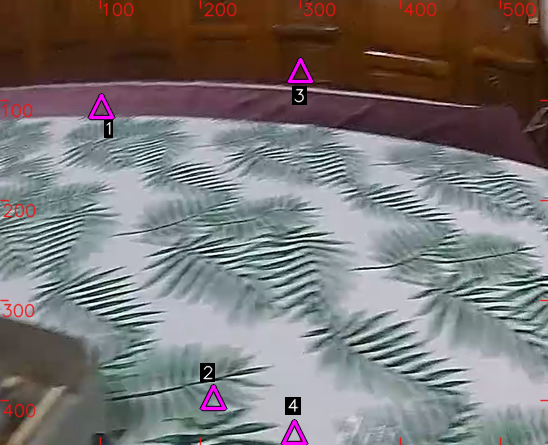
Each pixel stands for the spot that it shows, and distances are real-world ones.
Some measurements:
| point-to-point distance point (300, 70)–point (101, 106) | 49.2 centimetres |
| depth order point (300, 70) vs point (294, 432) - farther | point (300, 70) |
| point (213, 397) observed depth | 28.1 centimetres |
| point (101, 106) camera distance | 115.2 centimetres |
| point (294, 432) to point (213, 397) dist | 5.2 centimetres |
